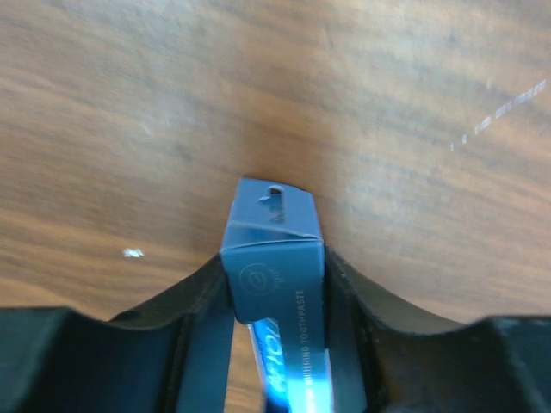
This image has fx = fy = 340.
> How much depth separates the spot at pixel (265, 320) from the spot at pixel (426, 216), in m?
Close to 0.022 m.
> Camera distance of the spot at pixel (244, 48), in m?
0.113 m.
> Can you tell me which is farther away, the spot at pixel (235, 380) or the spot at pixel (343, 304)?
I'd go with the spot at pixel (235, 380).
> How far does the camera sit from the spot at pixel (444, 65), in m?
Somewhere near 0.116 m.
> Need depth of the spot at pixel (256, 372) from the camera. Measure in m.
The spot at pixel (256, 372) sits about 0.189 m away.
